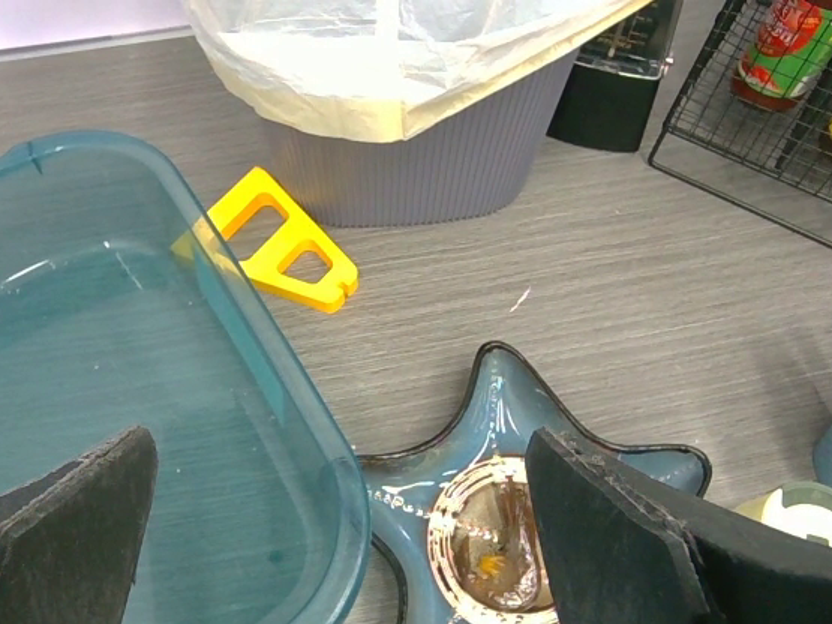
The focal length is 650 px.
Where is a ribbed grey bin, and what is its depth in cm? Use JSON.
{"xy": [444, 176], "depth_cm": 44.0}
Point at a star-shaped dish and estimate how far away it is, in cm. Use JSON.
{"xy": [453, 521], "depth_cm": 38.2}
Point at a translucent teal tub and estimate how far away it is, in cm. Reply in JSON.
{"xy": [20, 314], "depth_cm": 46.3}
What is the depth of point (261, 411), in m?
0.427
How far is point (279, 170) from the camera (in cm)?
47.5
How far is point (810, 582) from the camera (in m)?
0.060
